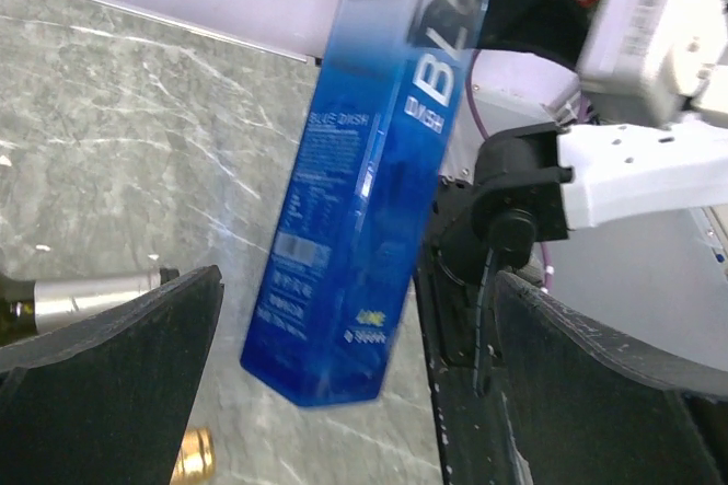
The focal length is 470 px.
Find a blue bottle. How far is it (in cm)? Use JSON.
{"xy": [326, 315], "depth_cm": 22.0}
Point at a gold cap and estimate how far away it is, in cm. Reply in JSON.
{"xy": [191, 465], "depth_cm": 24.1}
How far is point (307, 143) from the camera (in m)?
0.245
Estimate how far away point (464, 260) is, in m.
0.406
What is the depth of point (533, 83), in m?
0.659
